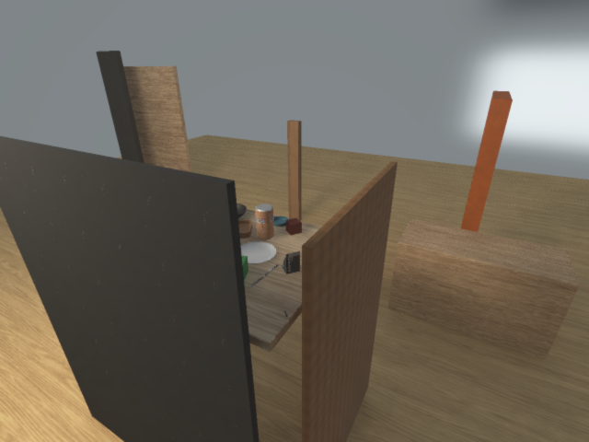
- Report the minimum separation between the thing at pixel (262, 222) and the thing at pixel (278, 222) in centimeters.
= 4.9
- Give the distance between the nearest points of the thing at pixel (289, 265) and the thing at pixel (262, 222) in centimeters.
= 18.7
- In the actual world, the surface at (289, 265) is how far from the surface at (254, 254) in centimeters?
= 16.8
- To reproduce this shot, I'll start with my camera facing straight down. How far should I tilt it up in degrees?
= 64
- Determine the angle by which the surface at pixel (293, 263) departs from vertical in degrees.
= 0
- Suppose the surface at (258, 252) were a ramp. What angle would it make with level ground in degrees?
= 0
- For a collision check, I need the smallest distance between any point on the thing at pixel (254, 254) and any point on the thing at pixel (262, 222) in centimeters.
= 3.0
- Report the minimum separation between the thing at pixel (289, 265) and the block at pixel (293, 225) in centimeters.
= 19.6
